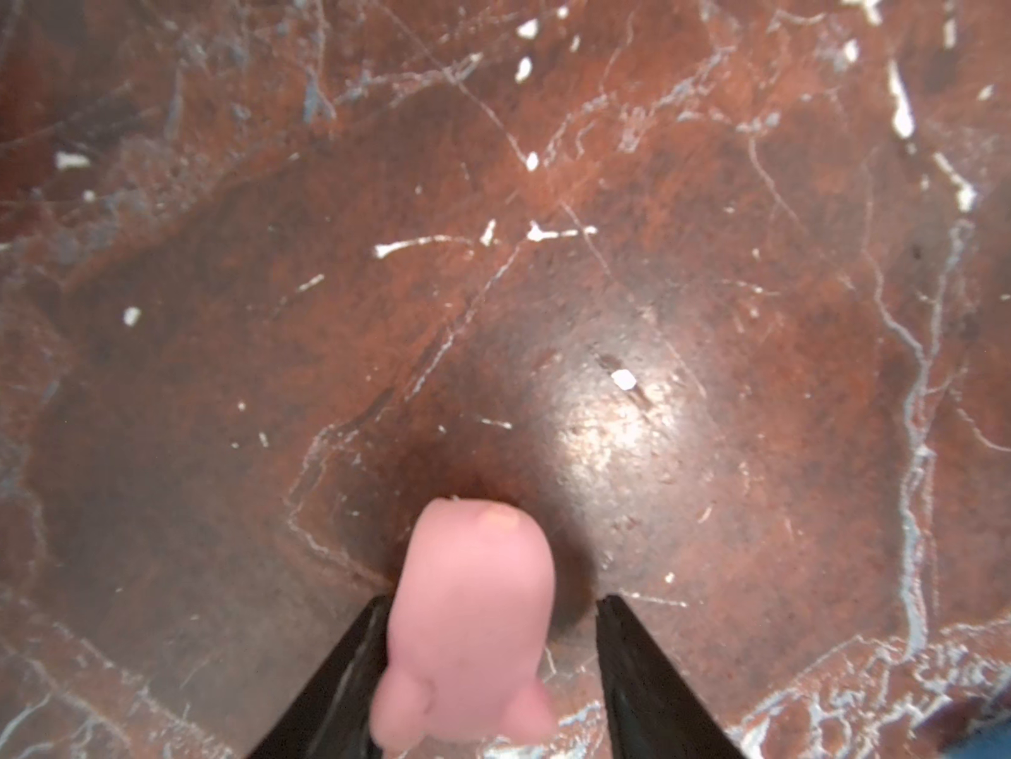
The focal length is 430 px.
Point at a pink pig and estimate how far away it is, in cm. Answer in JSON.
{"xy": [438, 668], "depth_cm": 7.9}
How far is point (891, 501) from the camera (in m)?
0.10
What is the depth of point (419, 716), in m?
0.08
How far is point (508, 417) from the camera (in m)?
0.09
